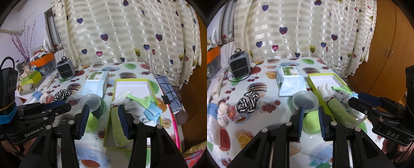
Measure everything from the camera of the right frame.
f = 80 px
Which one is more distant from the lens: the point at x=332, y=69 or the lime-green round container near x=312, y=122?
the point at x=332, y=69
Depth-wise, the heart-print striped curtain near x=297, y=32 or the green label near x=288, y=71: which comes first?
the green label
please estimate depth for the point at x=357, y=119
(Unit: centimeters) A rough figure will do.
around 22cm
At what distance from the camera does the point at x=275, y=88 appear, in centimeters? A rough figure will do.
around 30cm
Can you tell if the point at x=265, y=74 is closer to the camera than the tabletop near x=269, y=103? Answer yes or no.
no
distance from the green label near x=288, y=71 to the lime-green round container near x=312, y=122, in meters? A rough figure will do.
around 0.20m
